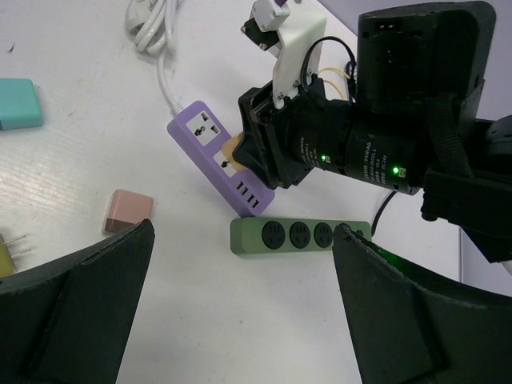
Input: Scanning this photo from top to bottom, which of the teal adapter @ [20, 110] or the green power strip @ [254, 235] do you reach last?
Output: The green power strip
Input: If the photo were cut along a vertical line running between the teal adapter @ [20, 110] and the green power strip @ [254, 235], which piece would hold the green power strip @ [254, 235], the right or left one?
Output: Right
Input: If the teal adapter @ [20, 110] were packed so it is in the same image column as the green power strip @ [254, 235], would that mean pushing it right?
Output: Yes
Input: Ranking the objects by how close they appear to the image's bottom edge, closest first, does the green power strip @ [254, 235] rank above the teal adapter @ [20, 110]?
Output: Yes
